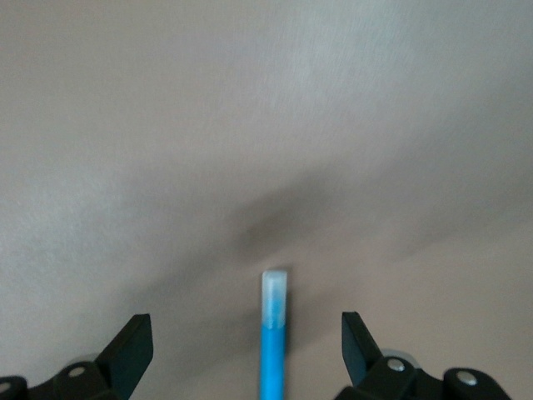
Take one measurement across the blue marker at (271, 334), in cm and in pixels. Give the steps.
True size ~ 1.5 cm
Endpoints: (262, 334), (284, 335)
Size in pixels = sqrt((284 - 262)**2 + (335 - 334)**2) = 22 px
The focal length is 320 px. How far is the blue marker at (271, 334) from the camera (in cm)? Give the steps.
Depth = focal length * true size / size in pixels = 320 * 1.5 / 22 = 21.8 cm
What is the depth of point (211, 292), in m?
0.214
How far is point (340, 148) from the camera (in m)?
0.195
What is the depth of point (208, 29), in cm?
18.2
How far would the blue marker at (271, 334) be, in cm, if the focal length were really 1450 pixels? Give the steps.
Depth = focal length * true size / size in pixels = 1450 * 1.5 / 22 = 98.9 cm
